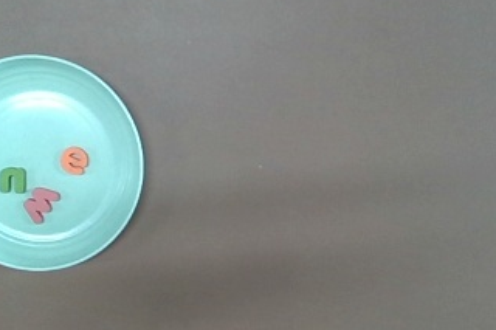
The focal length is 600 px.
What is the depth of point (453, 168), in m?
0.569
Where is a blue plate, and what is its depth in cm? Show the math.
Pixel: (33, 149)
Opposite edges: (34, 56), (34, 270)
Size in pixels = 270 - 56 = 214 px
Real size: about 19.8 cm
Distance from the camera = focal length * real size / size in pixels = 600 * 19.8 / 214 = 55.5 cm
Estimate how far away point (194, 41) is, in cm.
55.2
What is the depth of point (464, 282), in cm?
58.6
